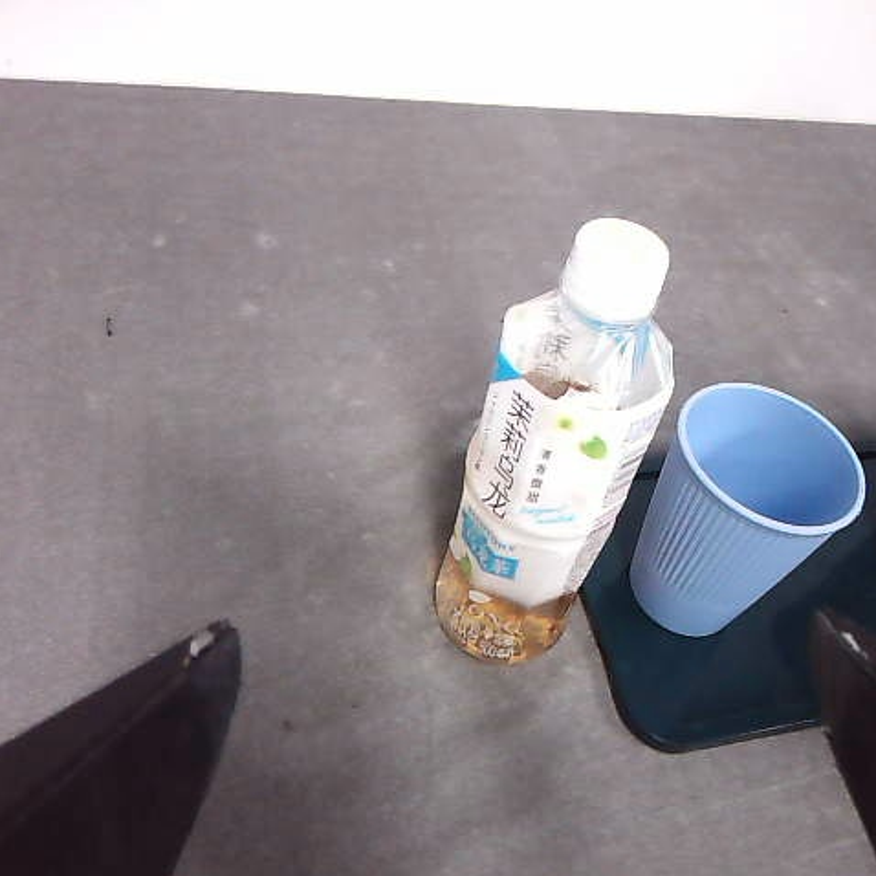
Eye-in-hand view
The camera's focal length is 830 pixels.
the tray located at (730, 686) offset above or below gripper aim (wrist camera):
down: 7 inches
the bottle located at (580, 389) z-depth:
10 inches
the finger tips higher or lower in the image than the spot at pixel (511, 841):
higher
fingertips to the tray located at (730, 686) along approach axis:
9 inches
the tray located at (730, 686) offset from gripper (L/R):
right: 4 inches
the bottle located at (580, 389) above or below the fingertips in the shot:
above
